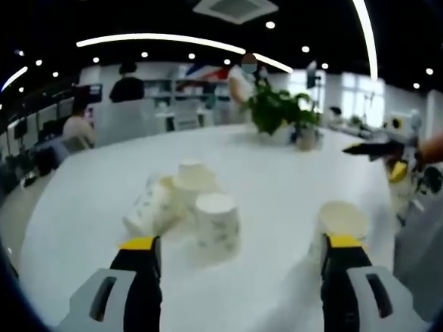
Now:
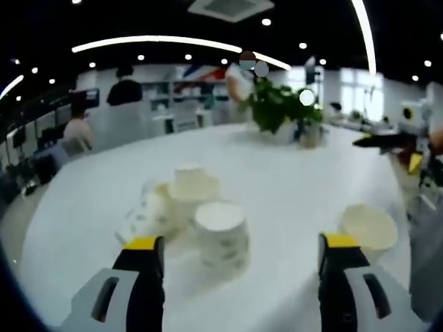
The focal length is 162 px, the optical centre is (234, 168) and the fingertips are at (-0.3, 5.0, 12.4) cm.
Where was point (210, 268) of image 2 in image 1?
[206, 249]
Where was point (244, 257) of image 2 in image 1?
[235, 242]
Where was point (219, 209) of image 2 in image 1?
[216, 198]
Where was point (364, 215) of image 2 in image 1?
[342, 211]
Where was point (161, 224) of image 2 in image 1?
[165, 211]
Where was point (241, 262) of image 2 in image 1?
[232, 246]
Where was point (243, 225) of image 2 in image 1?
[235, 212]
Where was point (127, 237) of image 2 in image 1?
[134, 221]
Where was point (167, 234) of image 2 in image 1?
[168, 222]
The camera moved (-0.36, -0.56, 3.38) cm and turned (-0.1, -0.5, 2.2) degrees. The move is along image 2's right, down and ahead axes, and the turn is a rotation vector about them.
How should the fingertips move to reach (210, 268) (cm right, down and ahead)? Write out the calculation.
Match in image 1: (206, 249)
Lens distortion: too large to triangulate
Estimated depth ~ 15.5 cm
Right of the camera ~ -2.7 cm
Down from the camera ~ 11.3 cm
From the fingertips = (right, down, depth) - fingertips = (-2.7, 11.3, 15.5) - (-0.3, 5.0, 12.4) = (-2.4, 6.3, 3.1) cm
Between the fingers? no
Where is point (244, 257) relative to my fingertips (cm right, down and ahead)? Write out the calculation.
Match in image 1: (235, 242)
Lens distortion: too large to triangulate
Estimated depth ~ 16.3 cm
Right of the camera ~ 1.1 cm
Down from the camera ~ 10.2 cm
From the fingertips = (right, down, depth) - fingertips = (1.1, 10.2, 16.3) - (-0.3, 5.0, 12.4) = (1.4, 5.2, 3.9) cm
Between the fingers? no
